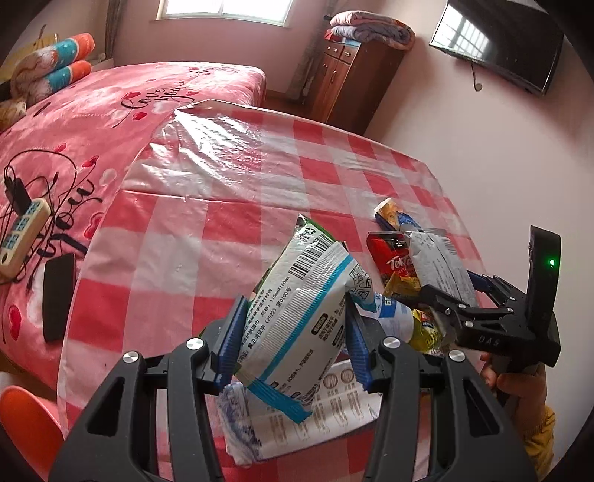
(1) Work out whether the spot at (289, 356) or the spot at (299, 243) is the more distant one. Answer in JSON.
Solution: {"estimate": "spot at (299, 243)"}
(2) please estimate depth for the spot at (238, 266)
Give it in meters. Answer in JSON.
Solution: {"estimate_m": 0.195}
(3) How far is the spot at (387, 129) beyond the spot at (139, 181) as seen from the camera (meters)? Answer in JSON.
Solution: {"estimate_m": 1.019}
(4) From the camera's point of view, is the spot at (357, 406) more than 0.057 m away? Answer in JSON.
Solution: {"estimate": true}
